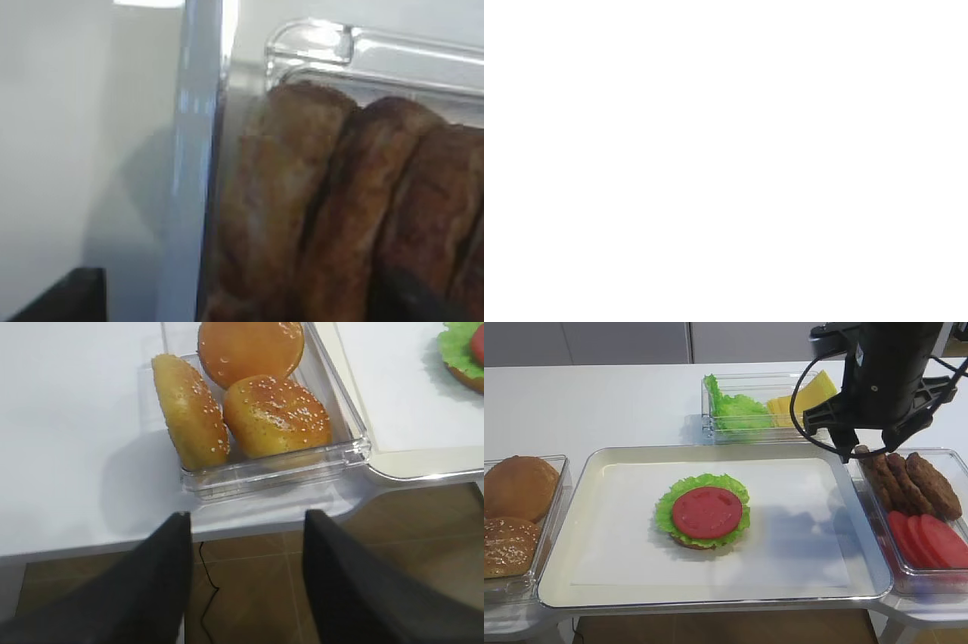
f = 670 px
Looking through the camera, the patties near column 408, row 244 is about 15.1 cm away.
Relative to my fingers, the patties near column 408, row 244 is on my right.
